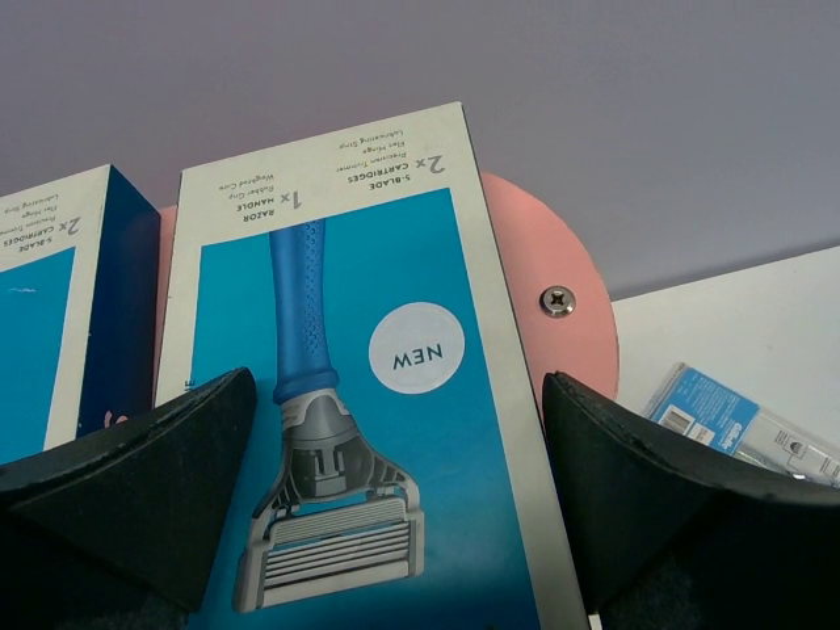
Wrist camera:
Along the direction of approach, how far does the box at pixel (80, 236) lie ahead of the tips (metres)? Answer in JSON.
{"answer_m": 0.062}
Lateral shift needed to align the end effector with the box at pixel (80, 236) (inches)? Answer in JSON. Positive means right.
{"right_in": -4.8}
